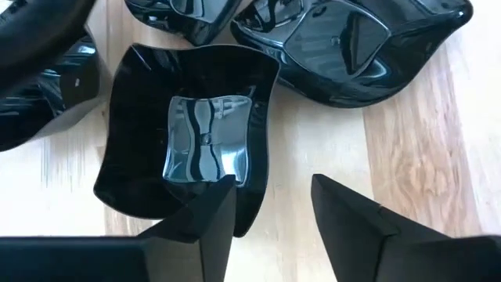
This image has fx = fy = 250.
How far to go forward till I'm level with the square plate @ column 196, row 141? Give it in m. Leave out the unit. 0.052
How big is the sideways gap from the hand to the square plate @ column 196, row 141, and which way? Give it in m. left: 0.045
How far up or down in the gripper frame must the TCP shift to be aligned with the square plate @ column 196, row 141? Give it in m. up: 0.003
